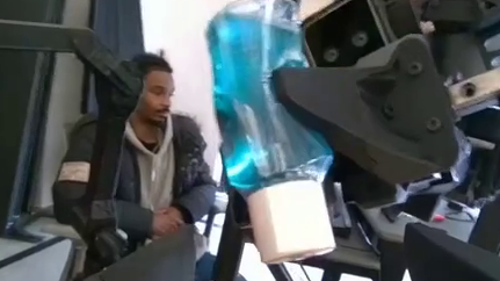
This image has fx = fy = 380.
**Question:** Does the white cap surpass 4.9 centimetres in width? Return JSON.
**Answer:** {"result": false}

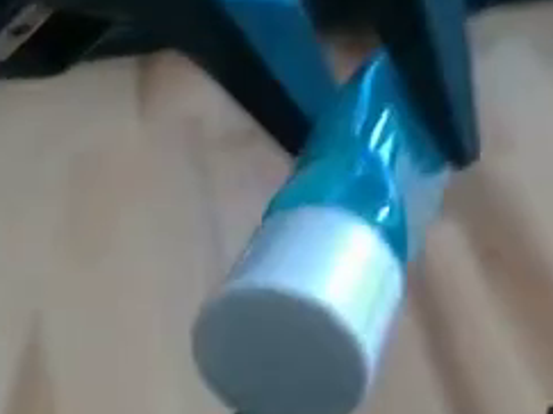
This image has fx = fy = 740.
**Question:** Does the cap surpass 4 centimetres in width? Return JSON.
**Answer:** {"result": false}

